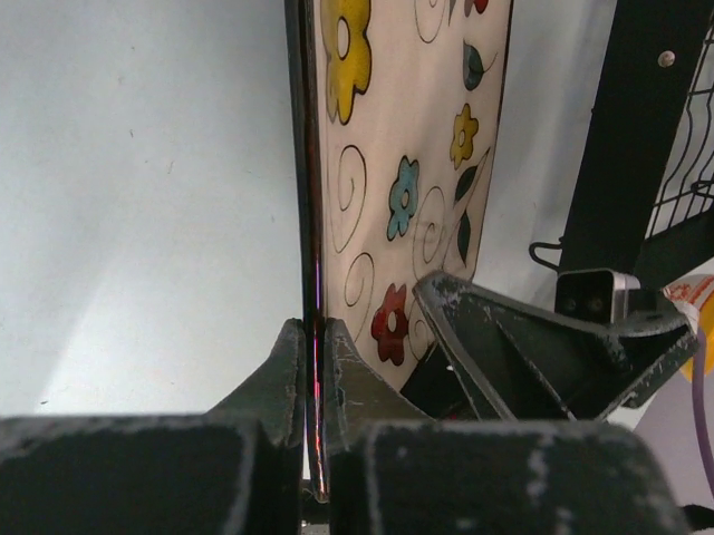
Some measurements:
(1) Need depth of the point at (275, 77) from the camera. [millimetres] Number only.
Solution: 201
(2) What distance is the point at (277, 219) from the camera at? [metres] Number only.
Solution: 0.23
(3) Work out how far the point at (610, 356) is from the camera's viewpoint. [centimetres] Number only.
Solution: 20
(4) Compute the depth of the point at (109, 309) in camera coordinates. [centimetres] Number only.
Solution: 19
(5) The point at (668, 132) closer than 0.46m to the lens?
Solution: yes
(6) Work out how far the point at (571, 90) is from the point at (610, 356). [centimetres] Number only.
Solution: 20
